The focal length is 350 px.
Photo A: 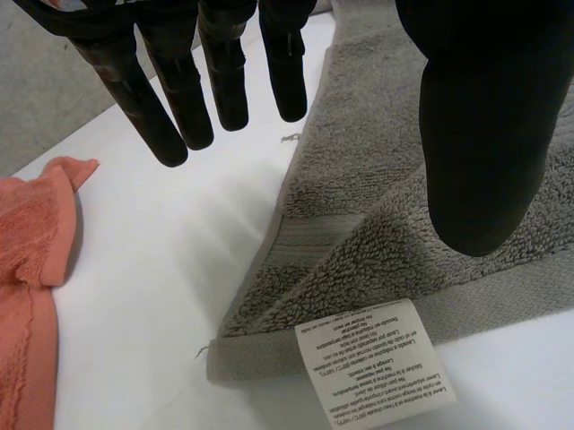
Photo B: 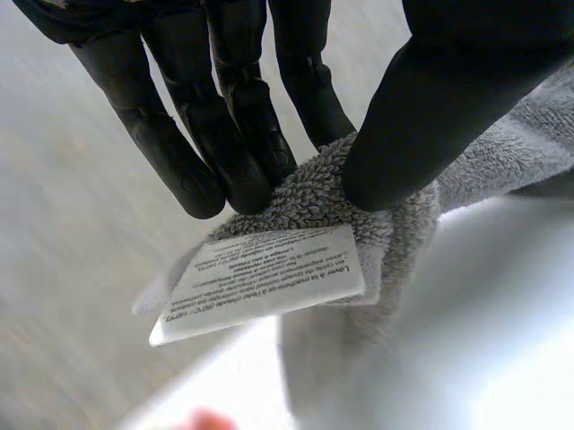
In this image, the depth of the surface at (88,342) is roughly 0.55 m.
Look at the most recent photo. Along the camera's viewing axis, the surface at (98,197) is 0.55 m out.
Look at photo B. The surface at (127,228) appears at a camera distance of 0.56 m.
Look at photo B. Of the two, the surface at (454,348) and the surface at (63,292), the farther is the surface at (63,292).
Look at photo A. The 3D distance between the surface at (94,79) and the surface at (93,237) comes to 0.37 m.
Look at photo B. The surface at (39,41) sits 0.51 m from the camera.
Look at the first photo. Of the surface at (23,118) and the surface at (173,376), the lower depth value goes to the surface at (173,376).
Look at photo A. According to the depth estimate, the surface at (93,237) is 0.30 m from the camera.
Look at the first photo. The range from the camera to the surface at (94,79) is 0.55 m.
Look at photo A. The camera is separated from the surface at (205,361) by 0.18 m.
